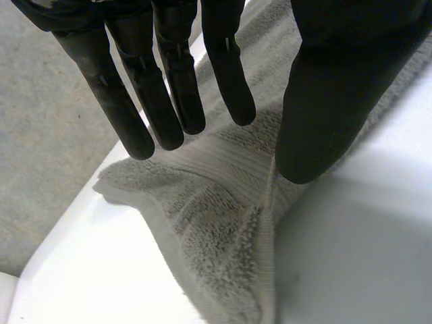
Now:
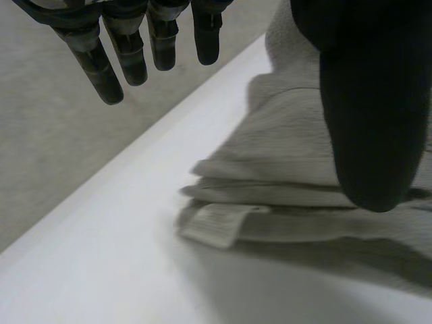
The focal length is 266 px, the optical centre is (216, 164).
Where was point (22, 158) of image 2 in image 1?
[61, 116]
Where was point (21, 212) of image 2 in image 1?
[74, 170]
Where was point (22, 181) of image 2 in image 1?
[67, 139]
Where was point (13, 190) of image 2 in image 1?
[60, 149]
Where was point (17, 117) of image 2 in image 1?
[46, 73]
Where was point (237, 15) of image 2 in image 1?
out of view
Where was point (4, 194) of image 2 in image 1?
[53, 153]
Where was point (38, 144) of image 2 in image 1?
[72, 100]
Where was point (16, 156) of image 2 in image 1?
[55, 114]
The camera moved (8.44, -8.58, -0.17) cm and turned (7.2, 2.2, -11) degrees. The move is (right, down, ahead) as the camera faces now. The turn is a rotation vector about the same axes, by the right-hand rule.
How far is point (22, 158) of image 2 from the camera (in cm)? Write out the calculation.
Match in image 1: (61, 116)
Lens distortion: small
Without the rotation = (61, 116) rotated by (-7.2, -2.2, 11) degrees = (60, 120)
Shift in x = 60 − 22 = 38 px
Pixels from centre = 60 − 216 = -156 px
Depth = (focal length × move right − pixels from centre × move ahead) ÷ shift = (266 × 8.44 − (-156) × (-0.17)) ÷ 38 = (2245.04 − 26.52) ÷ 38 = 2218.52 ÷ 38 = 58.4 cm
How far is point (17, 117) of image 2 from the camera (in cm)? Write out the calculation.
Match in image 1: (46, 73)
Lens distortion: small
Without the rotation = (46, 73) rotated by (-7.2, -2.2, 11) degrees = (56, 76)
Shift in y = 76 − 117 = -41 px
Pixels from centre = 76 − 164 = -88 px
Depth = (focal length × move down − pixels from centre × move ahead) ÷ shift = (266 × (-8.58) − (-88) × (-0.17)) ÷ (-41) = (-2282.28 − 14.96) ÷ (-41) = -2297.24 ÷ (-41) = 56.0 cm
